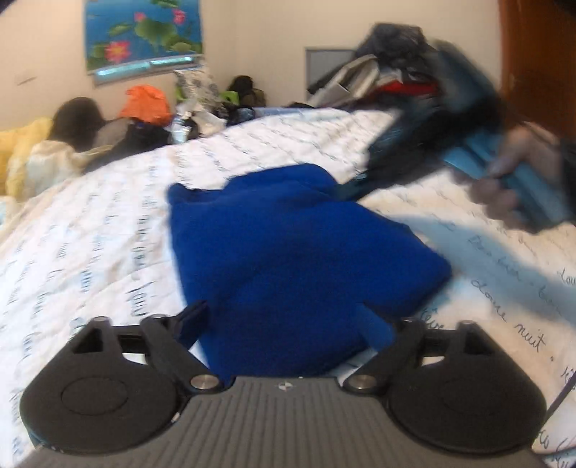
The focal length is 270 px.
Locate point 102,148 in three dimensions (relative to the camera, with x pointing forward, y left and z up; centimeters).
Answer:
(66.3, 56.8, 29.0)

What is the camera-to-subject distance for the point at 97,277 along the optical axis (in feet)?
0.739

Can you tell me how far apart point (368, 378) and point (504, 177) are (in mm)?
207

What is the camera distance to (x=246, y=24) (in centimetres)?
224.6

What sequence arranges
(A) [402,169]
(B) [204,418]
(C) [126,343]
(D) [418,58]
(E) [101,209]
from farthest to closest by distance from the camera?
(D) [418,58] → (E) [101,209] → (A) [402,169] → (C) [126,343] → (B) [204,418]

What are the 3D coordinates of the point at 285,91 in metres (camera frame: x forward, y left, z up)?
(2.512, -0.013, 1.571)

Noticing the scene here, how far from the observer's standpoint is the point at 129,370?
0.186 ft

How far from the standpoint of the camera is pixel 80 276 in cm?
22.6

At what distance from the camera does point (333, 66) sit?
204.4 cm

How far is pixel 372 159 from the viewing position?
0.208 m

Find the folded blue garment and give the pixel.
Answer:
(288,252)

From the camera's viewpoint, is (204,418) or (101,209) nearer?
(204,418)

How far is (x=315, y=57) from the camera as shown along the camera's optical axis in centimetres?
210.3

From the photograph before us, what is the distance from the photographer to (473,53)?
4.232 feet

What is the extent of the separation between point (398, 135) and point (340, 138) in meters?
0.453

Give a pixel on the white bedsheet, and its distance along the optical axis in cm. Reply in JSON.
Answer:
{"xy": [108, 230], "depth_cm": 30.1}

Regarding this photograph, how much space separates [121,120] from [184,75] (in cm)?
154.9

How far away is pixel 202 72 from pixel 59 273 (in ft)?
8.534

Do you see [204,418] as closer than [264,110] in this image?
Yes
